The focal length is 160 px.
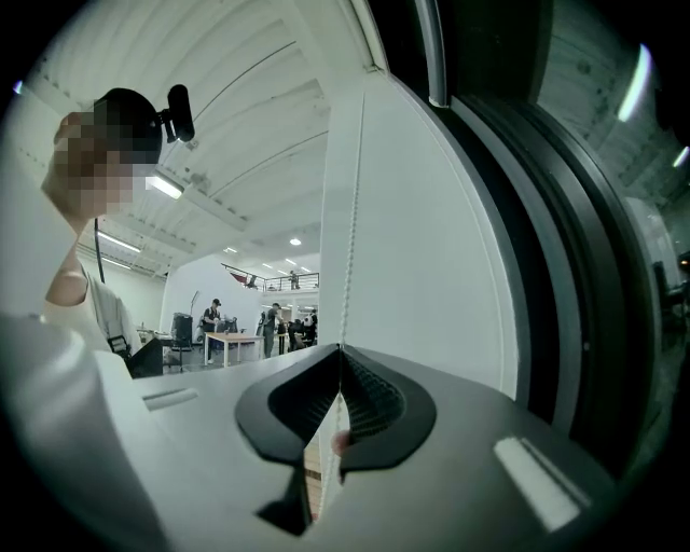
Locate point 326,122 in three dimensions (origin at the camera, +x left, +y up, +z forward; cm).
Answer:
(13.7, 110.7, 94.1)

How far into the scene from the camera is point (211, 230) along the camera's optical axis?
210.0 centimetres

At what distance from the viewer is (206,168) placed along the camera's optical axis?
1.15 meters

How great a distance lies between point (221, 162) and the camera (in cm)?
112.9

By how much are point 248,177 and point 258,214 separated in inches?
24.42

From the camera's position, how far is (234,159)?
3.724 feet

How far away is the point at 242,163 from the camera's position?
3.924 feet

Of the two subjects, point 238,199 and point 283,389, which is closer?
point 283,389

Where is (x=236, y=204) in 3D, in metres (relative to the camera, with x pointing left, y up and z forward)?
(1.330, 0.841, 1.702)

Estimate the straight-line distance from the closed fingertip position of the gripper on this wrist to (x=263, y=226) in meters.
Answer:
2.19

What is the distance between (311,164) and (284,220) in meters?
0.78

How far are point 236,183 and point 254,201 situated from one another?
314mm

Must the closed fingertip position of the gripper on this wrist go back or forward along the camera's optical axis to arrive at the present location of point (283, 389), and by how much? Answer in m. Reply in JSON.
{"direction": "back", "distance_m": 0.044}

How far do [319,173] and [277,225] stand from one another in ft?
2.75

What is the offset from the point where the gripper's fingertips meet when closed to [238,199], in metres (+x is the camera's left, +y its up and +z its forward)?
(1.255, 0.918, 1.538)

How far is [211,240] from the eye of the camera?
2.21 meters

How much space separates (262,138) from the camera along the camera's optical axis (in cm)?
100.7

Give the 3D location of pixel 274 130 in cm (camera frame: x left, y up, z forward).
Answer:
(54.5, 109.8, 96.4)

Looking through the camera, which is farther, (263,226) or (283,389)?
(263,226)

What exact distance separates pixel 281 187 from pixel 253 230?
2.534 feet

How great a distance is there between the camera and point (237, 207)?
1.76 metres

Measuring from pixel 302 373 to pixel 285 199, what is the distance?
1.99 meters

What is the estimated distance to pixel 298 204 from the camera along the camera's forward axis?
1.80 m
